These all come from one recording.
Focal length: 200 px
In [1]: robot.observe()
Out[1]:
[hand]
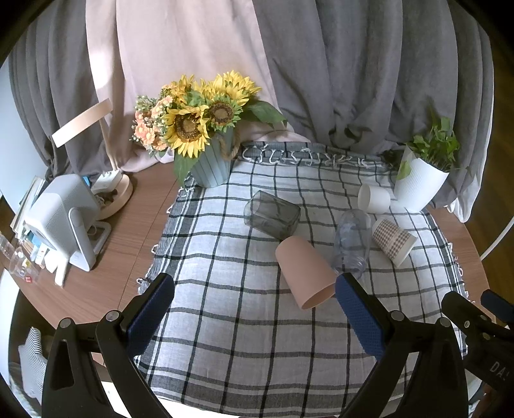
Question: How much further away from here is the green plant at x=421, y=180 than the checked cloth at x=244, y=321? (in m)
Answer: 0.065 m.

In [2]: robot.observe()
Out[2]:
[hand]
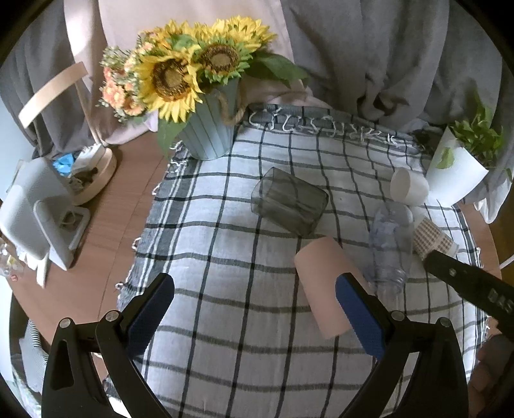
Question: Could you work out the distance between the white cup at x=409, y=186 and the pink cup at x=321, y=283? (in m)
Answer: 0.242 m.

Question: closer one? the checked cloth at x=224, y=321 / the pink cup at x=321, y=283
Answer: The pink cup.

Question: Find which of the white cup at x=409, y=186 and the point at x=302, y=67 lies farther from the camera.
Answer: The point at x=302, y=67.

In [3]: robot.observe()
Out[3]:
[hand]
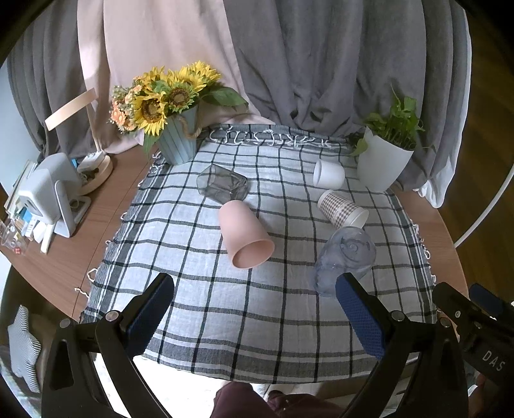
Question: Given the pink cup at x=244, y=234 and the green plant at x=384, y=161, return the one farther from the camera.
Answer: The green plant.

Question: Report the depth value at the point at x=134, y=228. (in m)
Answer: 0.375 m.

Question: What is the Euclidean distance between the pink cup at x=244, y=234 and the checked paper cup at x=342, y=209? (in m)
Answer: 0.193 m.

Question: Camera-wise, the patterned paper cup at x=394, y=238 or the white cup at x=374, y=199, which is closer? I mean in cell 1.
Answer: The patterned paper cup.

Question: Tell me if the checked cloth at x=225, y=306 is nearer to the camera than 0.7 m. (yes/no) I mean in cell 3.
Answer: Yes.

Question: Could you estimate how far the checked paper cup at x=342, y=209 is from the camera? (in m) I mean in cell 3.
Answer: 0.346 m.

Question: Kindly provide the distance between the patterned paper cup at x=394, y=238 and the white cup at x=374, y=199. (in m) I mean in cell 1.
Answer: 0.107 m.

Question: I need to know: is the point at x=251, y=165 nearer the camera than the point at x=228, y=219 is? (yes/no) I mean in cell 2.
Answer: No.

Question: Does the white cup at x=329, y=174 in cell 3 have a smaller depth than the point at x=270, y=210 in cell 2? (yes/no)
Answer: No.

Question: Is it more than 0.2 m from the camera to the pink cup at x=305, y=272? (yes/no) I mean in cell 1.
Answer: Yes.

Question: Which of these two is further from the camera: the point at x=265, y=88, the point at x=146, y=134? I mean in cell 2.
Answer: The point at x=146, y=134.

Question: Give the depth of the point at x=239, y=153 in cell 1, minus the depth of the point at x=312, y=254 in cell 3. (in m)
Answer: 0.207 m.

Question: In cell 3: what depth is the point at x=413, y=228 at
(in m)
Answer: 0.375 m.

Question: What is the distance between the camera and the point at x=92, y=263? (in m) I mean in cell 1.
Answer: 0.329 m.

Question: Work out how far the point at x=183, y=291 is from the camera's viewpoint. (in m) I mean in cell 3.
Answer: 0.300 m.

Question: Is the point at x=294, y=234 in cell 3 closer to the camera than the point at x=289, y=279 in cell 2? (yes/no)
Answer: No.

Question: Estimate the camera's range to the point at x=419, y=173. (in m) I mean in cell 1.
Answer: 0.337 m.

